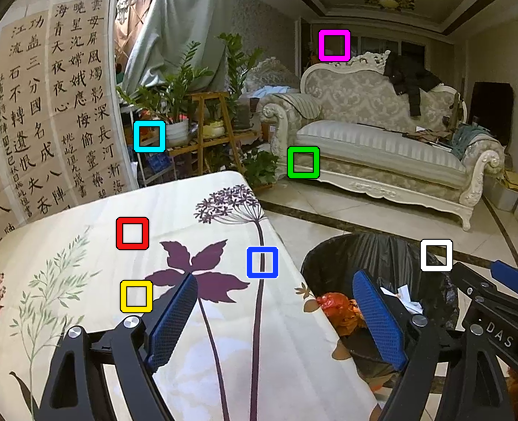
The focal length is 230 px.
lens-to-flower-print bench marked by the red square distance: 31.9 centimeters
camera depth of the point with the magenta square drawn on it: 406.7 centimeters
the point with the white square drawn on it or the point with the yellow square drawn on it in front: the point with the yellow square drawn on it
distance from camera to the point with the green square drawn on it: 161.5 centimeters
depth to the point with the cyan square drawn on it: 127.6 centimeters
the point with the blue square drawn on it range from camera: 25.9 centimeters
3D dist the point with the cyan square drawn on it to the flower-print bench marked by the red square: 119.6 centimeters
